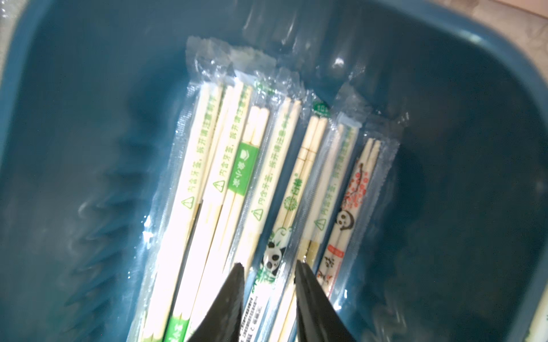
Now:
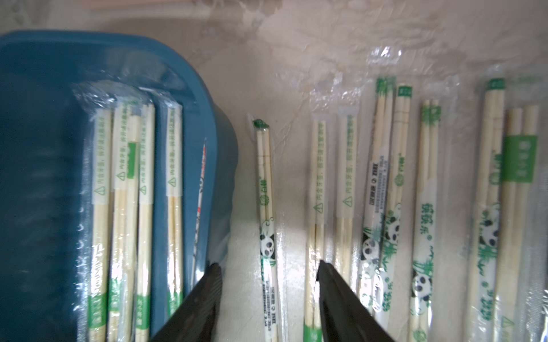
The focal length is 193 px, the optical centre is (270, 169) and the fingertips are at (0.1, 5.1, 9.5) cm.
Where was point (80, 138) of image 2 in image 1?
[164, 117]
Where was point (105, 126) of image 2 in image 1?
[213, 110]
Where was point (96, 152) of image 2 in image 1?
[194, 146]
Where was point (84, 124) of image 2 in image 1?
[176, 100]
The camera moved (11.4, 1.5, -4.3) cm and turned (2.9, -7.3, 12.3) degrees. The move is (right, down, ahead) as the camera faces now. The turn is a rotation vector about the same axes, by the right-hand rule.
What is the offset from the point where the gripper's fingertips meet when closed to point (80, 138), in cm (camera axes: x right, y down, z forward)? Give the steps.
Same point in image 1: (164, 117)
Lens distortion: small
Corrected for the turn = (164, 117) rotated by (-2.9, 7.3, -12.3) degrees = (188, 150)
Disparity in x = 188 - 80 = 108 px
Pixels from centre = 188 - 270 = -82 px
Depth = (focal length * move right - pixels from centre * move ahead) / disparity = (193 * 11.4 - (-82) * (-4.3)) / 108 = (2200.2 - 352.6) / 108 = 1847.6 / 108 = 17.1 cm
Right of the camera ≈ -16.9 cm
Down from the camera ≈ -2.6 cm
Offset = (right, down, depth) - fingertips = (-16.9, -2.6, 17.1) - (0.1, 5.1, 9.5) = (-17.0, -7.7, 7.6) cm
Between the fingers? no
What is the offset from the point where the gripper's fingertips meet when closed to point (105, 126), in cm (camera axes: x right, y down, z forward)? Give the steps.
Same point in image 1: (213, 110)
Lens distortion: small
Corrected for the turn = (213, 110) rotated by (-2.9, 7.3, -12.3) degrees = (230, 132)
Disparity in x = 230 - 105 = 125 px
Pixels from centre = 230 - 270 = -40 px
Depth = (focal length * move right - pixels from centre * move ahead) / disparity = (193 * 11.4 - (-40) * (-4.3)) / 125 = (2200.2 - 172) / 125 = 2028.2 / 125 = 16.2 cm
Right of the camera ≈ -13.9 cm
Down from the camera ≈ -3.4 cm
Offset = (right, down, depth) - fingertips = (-13.9, -3.4, 16.2) - (0.1, 5.1, 9.5) = (-14.0, -8.5, 6.7) cm
Between the fingers? no
